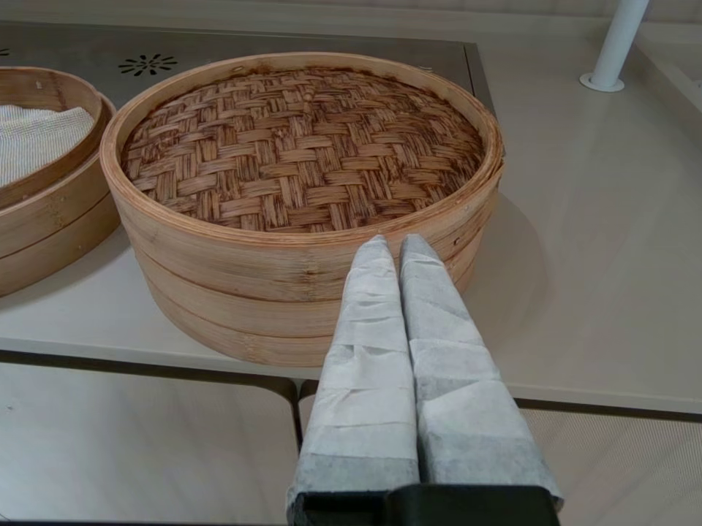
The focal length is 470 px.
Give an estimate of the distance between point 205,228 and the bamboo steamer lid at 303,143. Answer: 4.0 in
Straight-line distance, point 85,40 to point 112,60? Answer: 4.3 in
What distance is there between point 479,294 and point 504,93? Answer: 15.4 in
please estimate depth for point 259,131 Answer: 13.0 in
